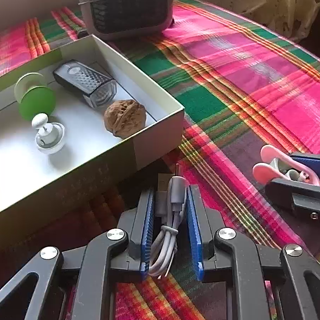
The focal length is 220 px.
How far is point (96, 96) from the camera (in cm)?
16.3
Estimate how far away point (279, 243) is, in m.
0.109
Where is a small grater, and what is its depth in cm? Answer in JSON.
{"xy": [86, 84], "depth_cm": 16.1}
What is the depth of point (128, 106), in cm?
14.3
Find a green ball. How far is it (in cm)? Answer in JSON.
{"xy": [36, 102], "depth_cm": 15.2}
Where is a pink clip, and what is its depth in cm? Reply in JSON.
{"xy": [262, 173], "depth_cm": 12.6}
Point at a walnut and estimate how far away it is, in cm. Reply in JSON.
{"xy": [124, 118], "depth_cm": 13.8}
